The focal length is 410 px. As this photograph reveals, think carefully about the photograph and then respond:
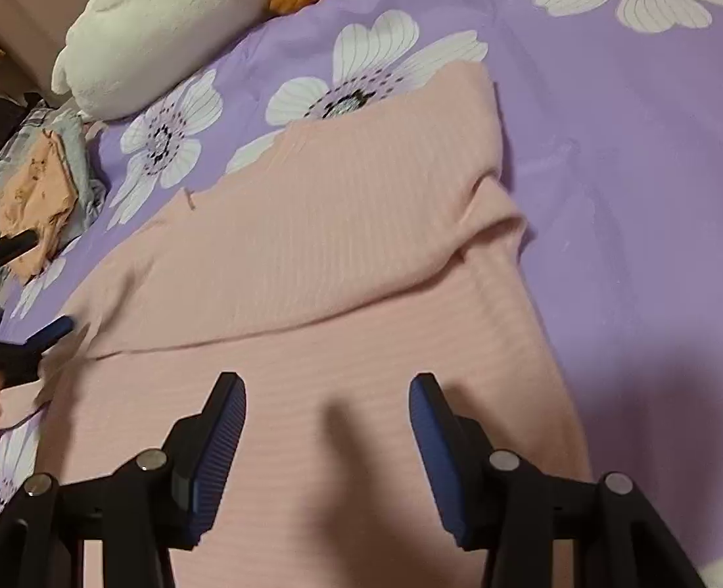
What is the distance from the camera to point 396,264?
175 mm

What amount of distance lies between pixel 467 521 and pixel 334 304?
0.424 ft

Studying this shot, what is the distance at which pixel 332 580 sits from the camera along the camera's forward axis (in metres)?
0.12

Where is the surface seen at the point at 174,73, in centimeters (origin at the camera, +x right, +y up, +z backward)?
(-23.8, 28.6, -42.8)

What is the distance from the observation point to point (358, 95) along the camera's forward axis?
0.989ft

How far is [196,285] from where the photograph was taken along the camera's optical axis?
0.26m

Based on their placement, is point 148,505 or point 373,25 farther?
point 373,25

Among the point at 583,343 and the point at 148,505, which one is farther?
the point at 583,343

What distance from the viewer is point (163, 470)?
7.2 centimetres

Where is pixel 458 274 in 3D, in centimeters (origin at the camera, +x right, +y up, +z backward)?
(4.0, 0.8, -16.2)

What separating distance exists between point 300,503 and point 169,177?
40.0 centimetres

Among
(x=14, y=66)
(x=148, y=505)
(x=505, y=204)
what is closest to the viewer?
(x=148, y=505)

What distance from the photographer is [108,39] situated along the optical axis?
36.0 centimetres

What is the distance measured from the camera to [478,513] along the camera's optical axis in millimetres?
69

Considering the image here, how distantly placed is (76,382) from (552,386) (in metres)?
0.34

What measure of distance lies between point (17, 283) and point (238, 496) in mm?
826

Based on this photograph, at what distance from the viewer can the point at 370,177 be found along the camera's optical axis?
0.22 m

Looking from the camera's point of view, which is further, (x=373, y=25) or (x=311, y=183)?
(x=373, y=25)

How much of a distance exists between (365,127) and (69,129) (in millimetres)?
558

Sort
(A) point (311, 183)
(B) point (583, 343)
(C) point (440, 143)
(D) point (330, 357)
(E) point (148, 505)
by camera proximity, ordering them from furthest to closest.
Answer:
(A) point (311, 183) > (C) point (440, 143) > (D) point (330, 357) > (B) point (583, 343) > (E) point (148, 505)

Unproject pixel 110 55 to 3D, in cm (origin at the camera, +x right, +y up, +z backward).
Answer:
(-31.7, 30.6, -37.7)

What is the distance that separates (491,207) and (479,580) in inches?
5.33

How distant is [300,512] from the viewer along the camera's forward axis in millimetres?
140
